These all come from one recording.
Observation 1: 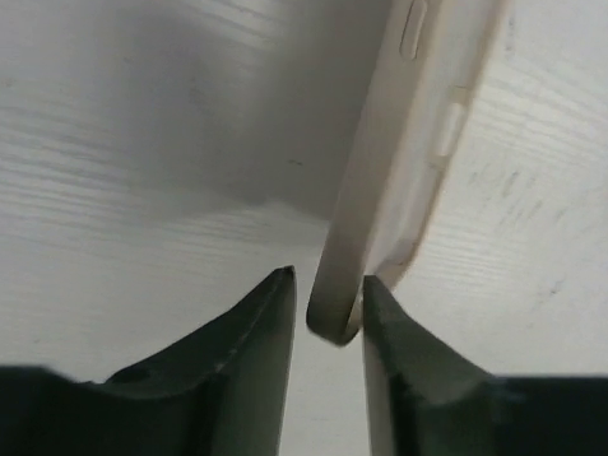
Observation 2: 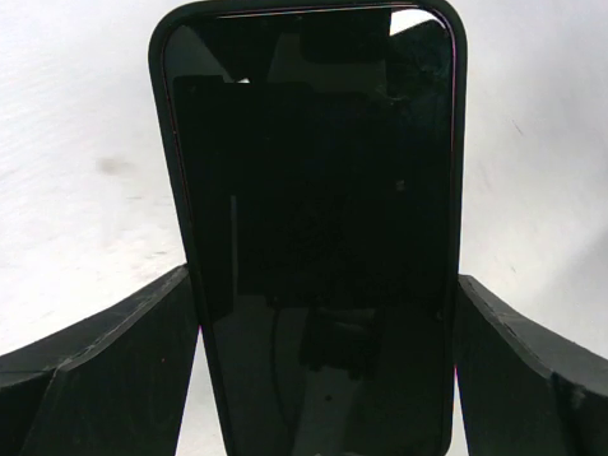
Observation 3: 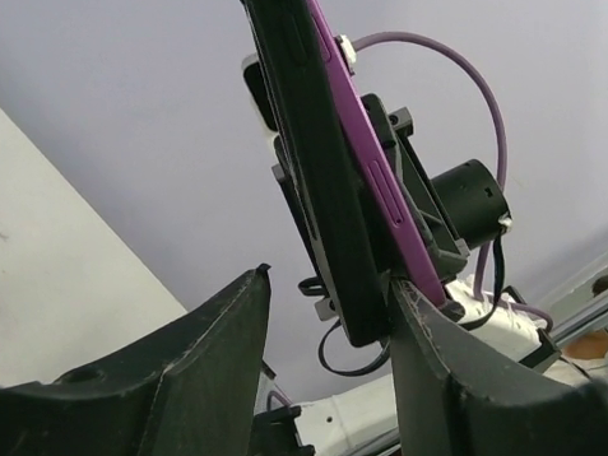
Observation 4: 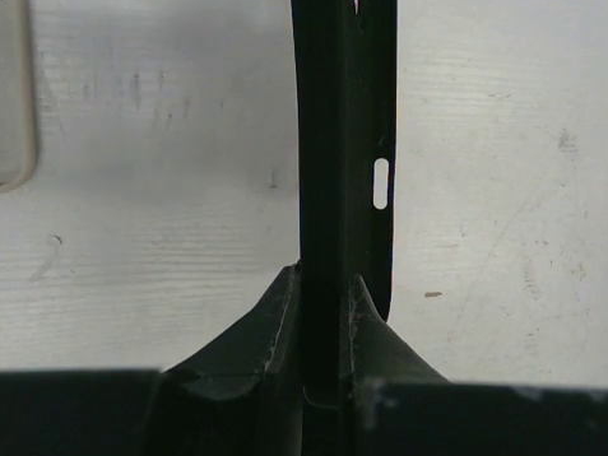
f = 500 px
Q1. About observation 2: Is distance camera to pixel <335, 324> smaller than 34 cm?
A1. Yes.

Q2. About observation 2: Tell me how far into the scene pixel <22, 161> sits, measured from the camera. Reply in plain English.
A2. Relative to the camera, pixel <22, 161> sits at a depth of 32.9 cm.

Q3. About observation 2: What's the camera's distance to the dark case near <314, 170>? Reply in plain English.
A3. The dark case near <314, 170> has a depth from the camera of 12.7 cm.

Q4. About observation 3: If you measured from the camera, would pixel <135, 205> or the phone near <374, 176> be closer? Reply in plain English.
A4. Comparing pixel <135, 205> and the phone near <374, 176>, the smaller distance from the camera belongs to the phone near <374, 176>.

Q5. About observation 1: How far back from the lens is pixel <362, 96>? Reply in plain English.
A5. Pixel <362, 96> lies at roughly 16.4 cm from the camera.

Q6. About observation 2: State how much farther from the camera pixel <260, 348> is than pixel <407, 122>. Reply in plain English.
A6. Along the viewing axis, pixel <260, 348> lies beyond pixel <407, 122> by 2.6 cm.

